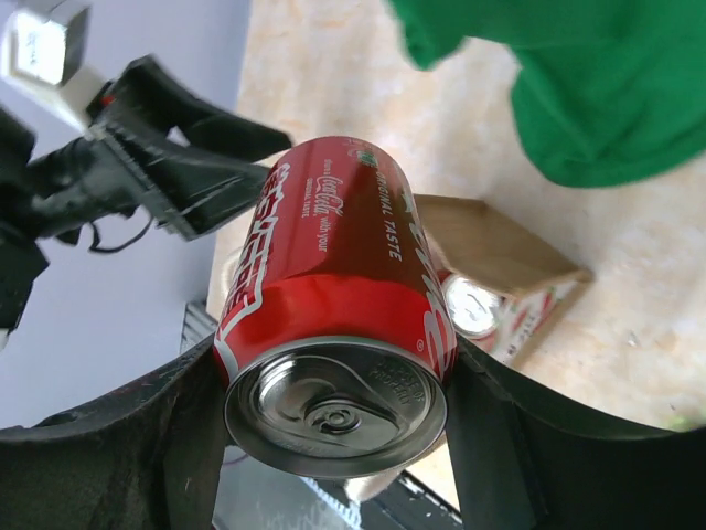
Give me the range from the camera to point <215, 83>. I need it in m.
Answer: 0.718
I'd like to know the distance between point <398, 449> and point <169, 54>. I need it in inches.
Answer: 29.7
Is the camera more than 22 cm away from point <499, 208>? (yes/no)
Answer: Yes.
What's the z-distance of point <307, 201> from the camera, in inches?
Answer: 5.2
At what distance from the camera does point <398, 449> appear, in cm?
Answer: 11.6
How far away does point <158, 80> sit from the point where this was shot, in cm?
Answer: 31.0
